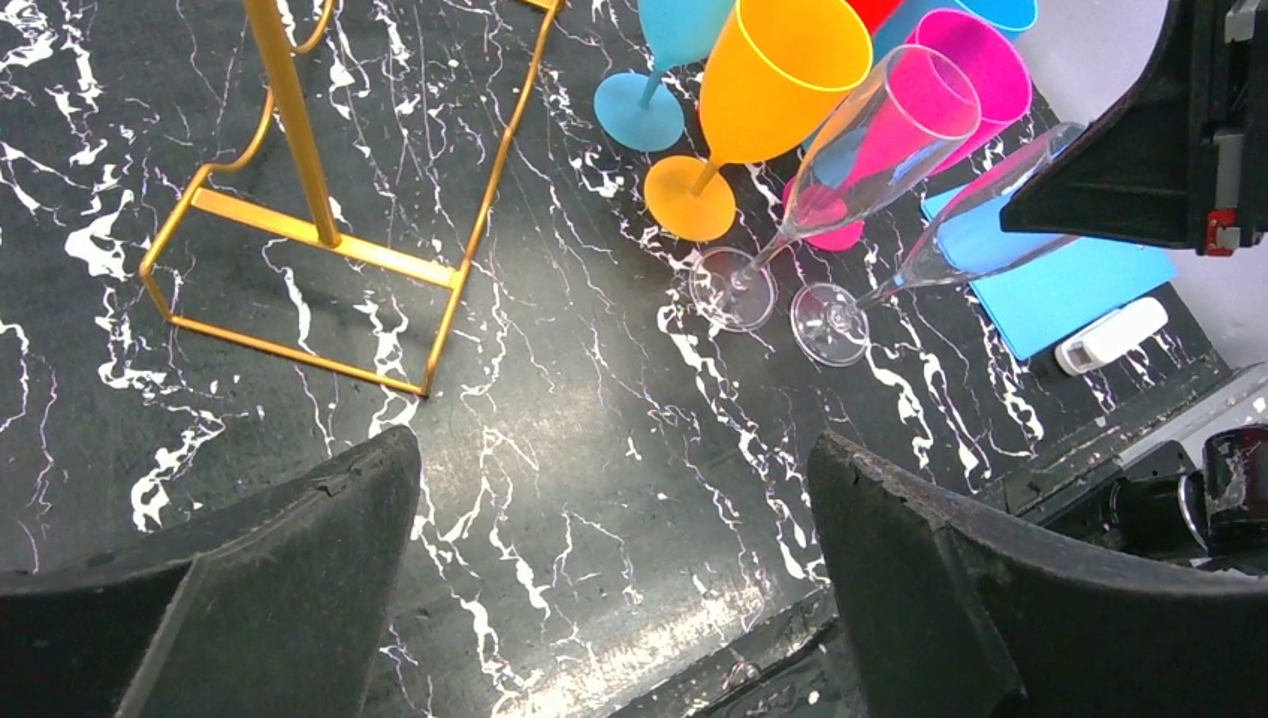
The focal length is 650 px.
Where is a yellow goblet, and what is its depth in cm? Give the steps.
Pixel: (812, 36)
Opposite edges: (705, 69), (792, 148)
Size in pixels = √((792 − 705)² + (148 − 69)²) = 118 px
Actual size ≈ 6.8 cm
Depth = focal length × actual size ÷ size in pixels = 650 × 6.8 ÷ 118 = 37.5 cm
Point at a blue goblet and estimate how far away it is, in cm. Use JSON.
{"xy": [636, 103], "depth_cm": 51.0}
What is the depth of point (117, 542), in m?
0.320
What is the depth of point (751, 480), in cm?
43.3
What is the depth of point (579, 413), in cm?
41.4
